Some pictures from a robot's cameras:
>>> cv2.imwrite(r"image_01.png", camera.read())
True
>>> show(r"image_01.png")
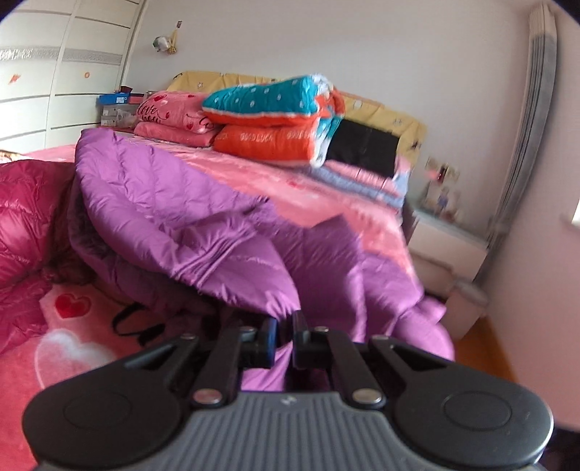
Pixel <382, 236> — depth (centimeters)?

78 cm

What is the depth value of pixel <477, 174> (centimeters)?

138 cm

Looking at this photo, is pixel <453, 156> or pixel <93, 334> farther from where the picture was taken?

pixel <453, 156>

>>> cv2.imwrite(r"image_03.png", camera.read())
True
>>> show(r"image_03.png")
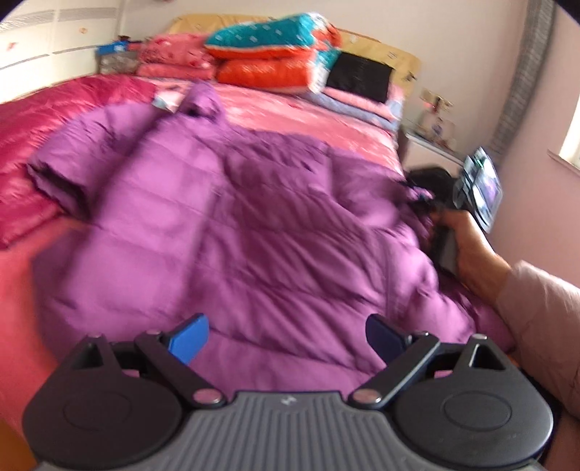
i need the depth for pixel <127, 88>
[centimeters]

33 cm

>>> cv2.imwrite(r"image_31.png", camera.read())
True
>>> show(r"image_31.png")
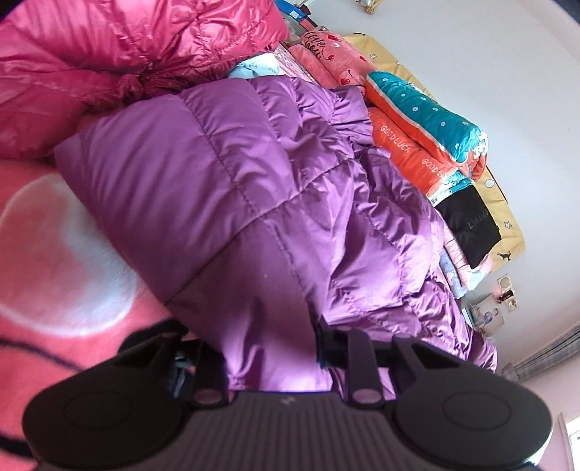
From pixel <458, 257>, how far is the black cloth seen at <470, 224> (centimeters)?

17 cm

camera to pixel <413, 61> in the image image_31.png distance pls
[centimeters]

135 cm

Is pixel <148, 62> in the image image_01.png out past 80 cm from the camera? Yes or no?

yes

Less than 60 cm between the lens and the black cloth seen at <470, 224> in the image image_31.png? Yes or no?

no

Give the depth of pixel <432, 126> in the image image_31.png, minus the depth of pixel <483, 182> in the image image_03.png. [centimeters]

59 cm

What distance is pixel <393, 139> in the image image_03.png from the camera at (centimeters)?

130 cm

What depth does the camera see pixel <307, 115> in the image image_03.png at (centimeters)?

103 cm

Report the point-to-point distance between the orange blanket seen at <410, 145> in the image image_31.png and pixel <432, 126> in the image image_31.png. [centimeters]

15 cm

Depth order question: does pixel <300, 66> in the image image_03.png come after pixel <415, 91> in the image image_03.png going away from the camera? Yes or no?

no

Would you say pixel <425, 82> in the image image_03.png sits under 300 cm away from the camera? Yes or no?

yes

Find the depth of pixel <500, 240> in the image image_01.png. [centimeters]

127 cm

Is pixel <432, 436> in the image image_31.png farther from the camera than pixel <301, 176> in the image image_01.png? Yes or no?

no

